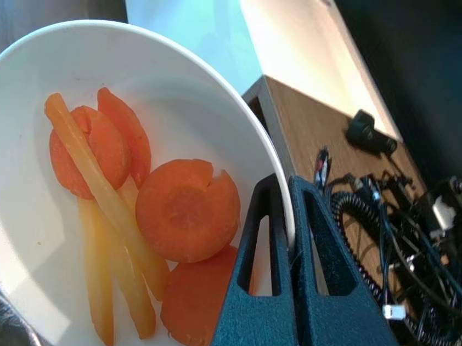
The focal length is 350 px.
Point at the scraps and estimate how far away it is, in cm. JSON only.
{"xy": [184, 210], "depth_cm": 14.6}
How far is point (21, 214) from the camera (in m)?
0.146
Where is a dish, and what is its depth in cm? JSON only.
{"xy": [15, 219], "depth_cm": 14.5}
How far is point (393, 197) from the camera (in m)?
0.511
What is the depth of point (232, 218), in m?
0.145
